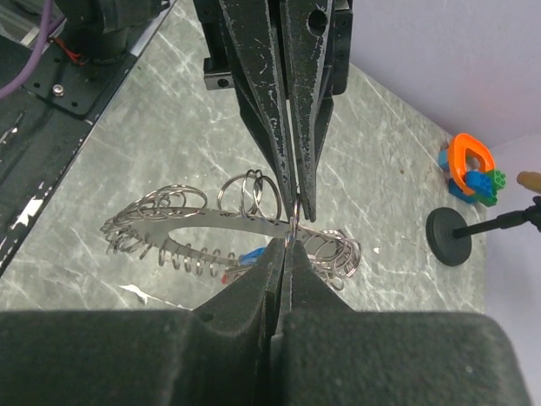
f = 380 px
Find the depth of the spot at pixel (293, 149).
Roughly 6.7 inches.

Give me the depth of the spot at pixel (411, 189).
Roughly 26.6 inches.

How far off is the spot at pixel (293, 149) from the spot at pixel (500, 117)?
Roughly 30.2 inches.

